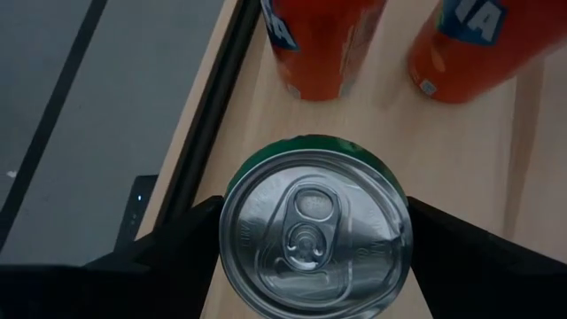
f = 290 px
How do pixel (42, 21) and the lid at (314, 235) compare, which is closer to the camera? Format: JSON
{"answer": "lid at (314, 235)"}

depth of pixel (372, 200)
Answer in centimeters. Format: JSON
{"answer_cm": 8}

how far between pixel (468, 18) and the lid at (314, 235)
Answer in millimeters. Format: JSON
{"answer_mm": 132}

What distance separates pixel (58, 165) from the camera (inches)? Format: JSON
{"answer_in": 45}

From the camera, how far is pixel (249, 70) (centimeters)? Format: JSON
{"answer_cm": 26}

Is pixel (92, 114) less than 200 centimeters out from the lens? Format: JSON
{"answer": true}

